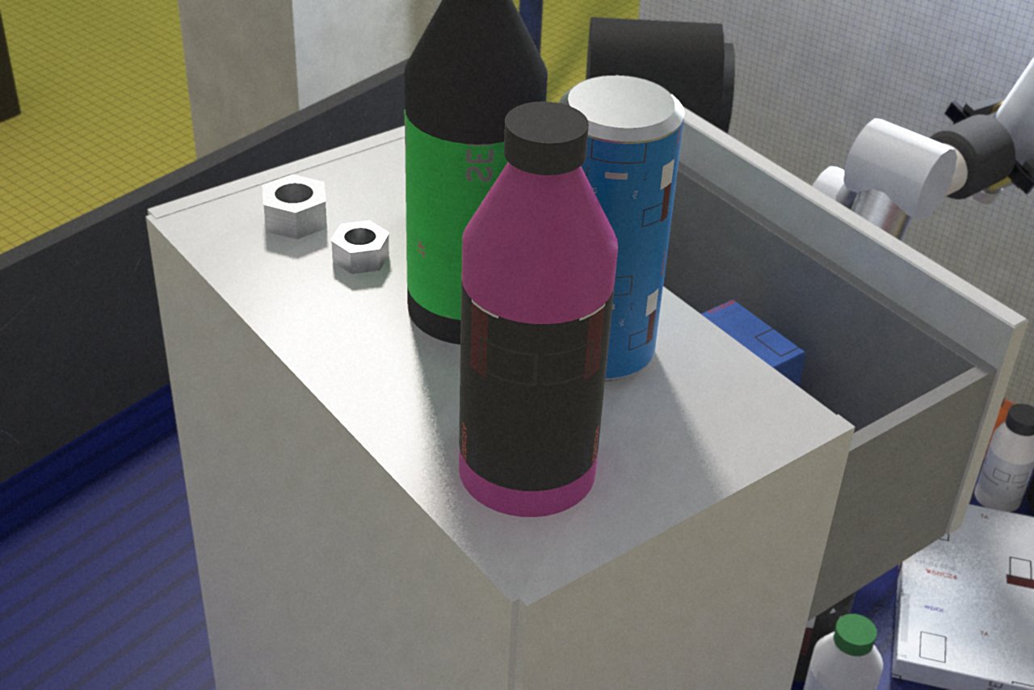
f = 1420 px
What's the straight distance from the bottle at (1008, 461) over to the nut at (295, 207)? Answer in a sentence. The vector from the bottle at (1008, 461) to the nut at (295, 207) has a length of 81.0 cm.
distance the spot at pixel (176, 187) and the spot at pixel (470, 490)
Answer in a sentence. The spot at pixel (176, 187) and the spot at pixel (470, 490) are 81.1 cm apart.
In this image, which is closer: the spot at pixel (176, 187) or the nut at (295, 207)? Answer in a sentence. Of the spot at pixel (176, 187) and the nut at (295, 207), nearest the camera position is the nut at (295, 207).
which of the spot at pixel (426, 154) and the bottle at (1008, 461) does the camera see from farther away
Answer in a sentence. As for the spot at pixel (426, 154) and the bottle at (1008, 461), the farther away is the bottle at (1008, 461).
